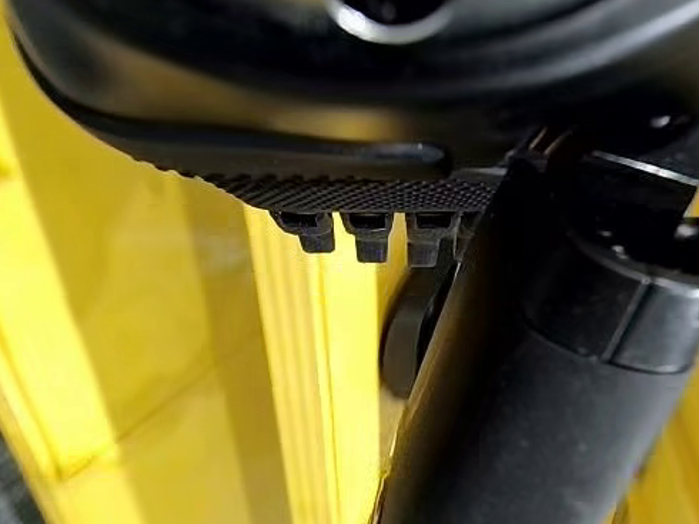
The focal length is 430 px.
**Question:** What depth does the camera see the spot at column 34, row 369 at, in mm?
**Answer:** 515 mm.

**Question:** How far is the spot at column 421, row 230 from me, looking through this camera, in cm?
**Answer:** 14.6 cm.

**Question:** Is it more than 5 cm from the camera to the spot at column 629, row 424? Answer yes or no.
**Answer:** Yes.

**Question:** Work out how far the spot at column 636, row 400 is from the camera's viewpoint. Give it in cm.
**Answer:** 6.0 cm.

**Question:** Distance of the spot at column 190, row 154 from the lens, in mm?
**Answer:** 70 mm.

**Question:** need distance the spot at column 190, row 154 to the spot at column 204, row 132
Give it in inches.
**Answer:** 0.2 in.

